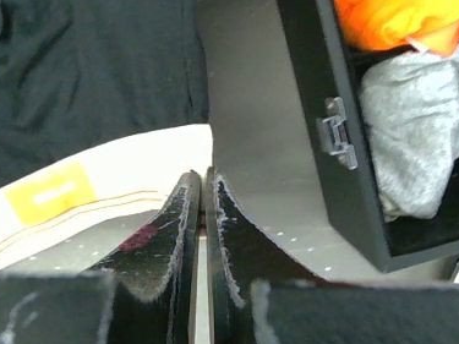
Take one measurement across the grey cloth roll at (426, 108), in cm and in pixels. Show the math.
True span ≈ 6.9 cm
Endpoints: (415, 51), (444, 193)
Span in the image = √((444 − 415)² + (193 − 51)²) = 145 px
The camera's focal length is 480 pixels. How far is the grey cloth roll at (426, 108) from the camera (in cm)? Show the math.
Distance = focal length × true span ÷ span in the image = 480 × 6.9 ÷ 145 = 22.8 cm
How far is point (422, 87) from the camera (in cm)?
23.0
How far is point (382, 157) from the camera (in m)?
0.238
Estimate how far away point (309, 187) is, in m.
0.279
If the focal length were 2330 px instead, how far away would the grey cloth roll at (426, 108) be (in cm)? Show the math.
Distance = focal length × true span ÷ span in the image = 2330 × 6.9 ÷ 145 = 110.9 cm
